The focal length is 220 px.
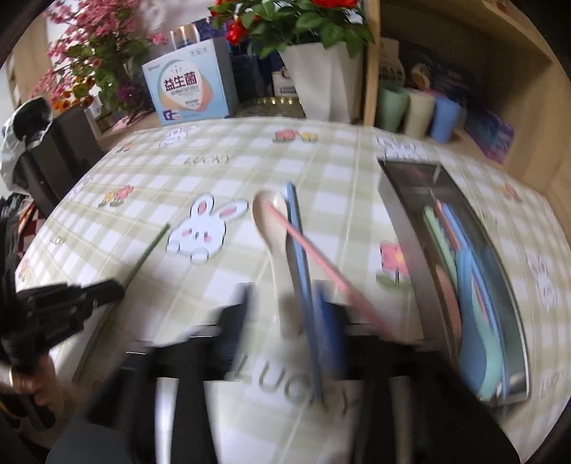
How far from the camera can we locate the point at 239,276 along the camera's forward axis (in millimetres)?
189

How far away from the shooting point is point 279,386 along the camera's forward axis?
0.422 feet

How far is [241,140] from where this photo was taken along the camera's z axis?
35.7cm

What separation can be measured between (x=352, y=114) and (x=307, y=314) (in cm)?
41.7

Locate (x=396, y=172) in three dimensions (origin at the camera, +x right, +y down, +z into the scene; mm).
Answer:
(136, -76, 227)

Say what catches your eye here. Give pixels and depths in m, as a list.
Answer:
- metal tray [403,228]: 0.181 m
- white flower pot [321,82]: 0.334 m
- blue-and-white box [188,89]: 0.472 m
- blue chopstick [296,243]: 0.203 m
- pink chopstick [314,250]: 0.196 m
- green chopstick [151,248]: 0.218 m

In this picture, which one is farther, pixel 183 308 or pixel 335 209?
pixel 335 209

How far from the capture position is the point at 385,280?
174 mm

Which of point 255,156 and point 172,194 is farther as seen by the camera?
point 255,156

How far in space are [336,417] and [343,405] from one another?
10 millimetres

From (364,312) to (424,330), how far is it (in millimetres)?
55

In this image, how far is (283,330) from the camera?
0.16m

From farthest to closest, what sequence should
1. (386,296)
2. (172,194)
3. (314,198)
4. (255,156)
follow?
1. (255,156)
2. (172,194)
3. (314,198)
4. (386,296)

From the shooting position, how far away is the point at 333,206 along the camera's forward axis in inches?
9.16

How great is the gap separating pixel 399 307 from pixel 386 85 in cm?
43.0

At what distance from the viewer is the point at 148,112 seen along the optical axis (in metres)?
0.75

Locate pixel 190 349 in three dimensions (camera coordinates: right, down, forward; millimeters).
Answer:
(-32, 39, 65)

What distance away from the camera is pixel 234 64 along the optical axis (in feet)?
1.60
